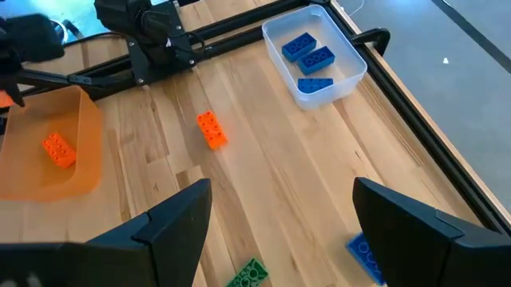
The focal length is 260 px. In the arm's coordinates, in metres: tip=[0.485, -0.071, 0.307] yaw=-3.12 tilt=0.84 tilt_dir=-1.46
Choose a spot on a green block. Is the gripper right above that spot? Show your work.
Green block: at (252, 274)
Going straight down, the gripper lands at: (288, 251)
Gap right in the image ≈ -0.051 m
Gap up in the image ≈ -0.032 m
Image right, in the arm's axes = (cos(yaw), sin(yaw)) = (cos(-3.12), sin(-3.12)) = (-1.000, -0.022)
Image up, in the arm's axes = (-sin(yaw), cos(yaw)) = (0.022, -1.000)
Move = gap right × image right + gap up × image up = -0.051 × (-1.000, -0.022) + (-0.032) × (0.022, -1.000) = (0.050, 0.033) m
New position = tip + move = (0.485, -0.071) + (0.050, 0.033) = (0.535, -0.038) m
Length of the move = √(0.050² + 0.033²) = 0.060 m
Lined up (within 0.02 m)? 0.060 ≥ 0.02, so no
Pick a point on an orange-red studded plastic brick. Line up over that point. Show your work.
Orange-red studded plastic brick: at (215, 138)
Going straight down, the gripper lands at: (288, 251)
Gap right in the image ≈ -0.115 m
Gap up in the image ≈ 0.179 m
Image right, in the arm's axes = (cos(yaw), sin(yaw)) = (cos(-3.12), sin(-3.12)) = (-1.000, -0.022)
Image up, in the arm's axes = (-sin(yaw), cos(yaw)) = (0.022, -1.000)
Move = gap right × image right + gap up × image up = -0.115 × (-1.000, -0.022) + 0.179 × (0.022, -1.000) = (0.119, -0.176) m
New position = tip + move = (0.485, -0.071) + (0.119, -0.176) = (0.604, -0.247) m
Length of the move = √(0.119² + (-0.176)²) = 0.212 m
Lined up to begin with (within 0.02 m)? 0.212 ≥ 0.02, so no
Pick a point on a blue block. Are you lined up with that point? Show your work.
Blue block: at (320, 58)
Going straight down, the gripper lands at: (288, 251)
Gap right in the image ≈ 0.076 m
Gap up in the image ≈ 0.331 m
Image right, in the arm's axes = (cos(yaw), sin(yaw)) = (cos(-3.12), sin(-3.12)) = (-1.000, -0.022)
Image up, in the arm's axes = (-sin(yaw), cos(yaw)) = (0.022, -1.000)
Move = gap right × image right + gap up × image up = 0.076 × (-1.000, -0.022) + 0.331 × (0.022, -1.000) = (-0.069, -0.333) m
New position = tip + move = (0.485, -0.071) + (-0.069, -0.333) = (0.416, -0.404) m
Length of the move = √((-0.069)² + (-0.333)²) = 0.340 m
Lined up (within 0.02 m)? 0.340 ≥ 0.02, so no
